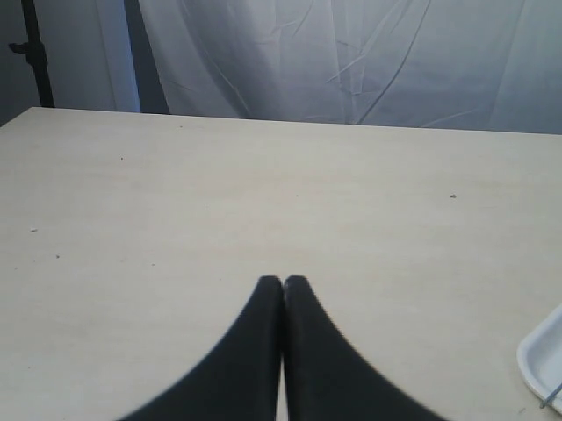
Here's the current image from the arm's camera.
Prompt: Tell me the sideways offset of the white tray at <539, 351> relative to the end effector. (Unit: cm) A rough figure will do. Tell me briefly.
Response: 19 centimeters right, approximately.

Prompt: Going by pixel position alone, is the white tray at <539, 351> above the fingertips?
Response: No.

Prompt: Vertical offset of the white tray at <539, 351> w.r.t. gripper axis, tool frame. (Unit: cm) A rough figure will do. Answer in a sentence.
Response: Moving 15 centimeters down aligns it.

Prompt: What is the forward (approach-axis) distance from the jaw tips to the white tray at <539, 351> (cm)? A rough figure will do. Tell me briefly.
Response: Estimated 16 centimeters.

